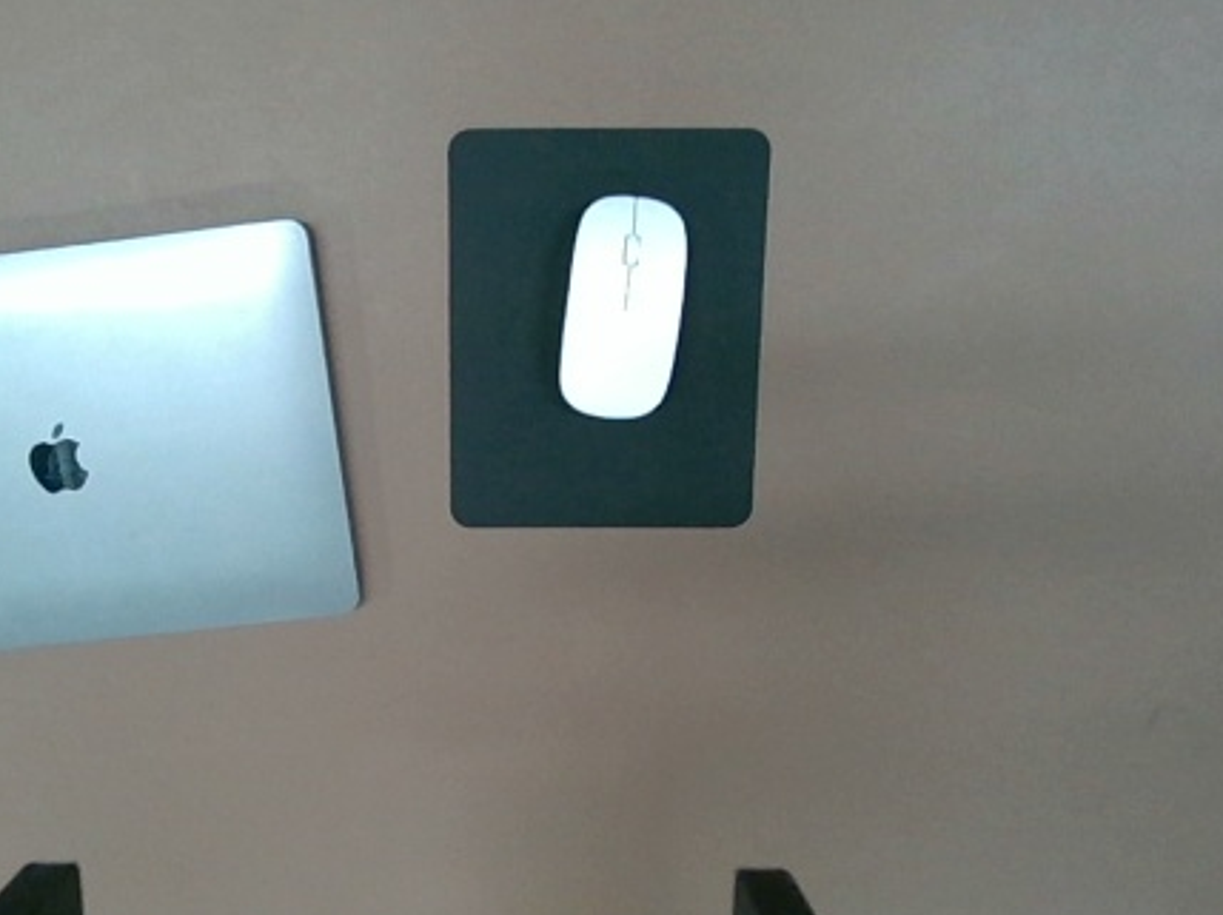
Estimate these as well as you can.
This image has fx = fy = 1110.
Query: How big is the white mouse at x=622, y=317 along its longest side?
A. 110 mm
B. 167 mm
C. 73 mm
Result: A.
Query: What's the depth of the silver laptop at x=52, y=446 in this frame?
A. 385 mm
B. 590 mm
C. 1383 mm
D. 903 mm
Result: B.
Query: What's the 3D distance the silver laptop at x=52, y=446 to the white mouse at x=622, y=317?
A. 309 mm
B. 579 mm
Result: A.
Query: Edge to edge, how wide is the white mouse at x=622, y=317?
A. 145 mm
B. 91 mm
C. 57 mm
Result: C.
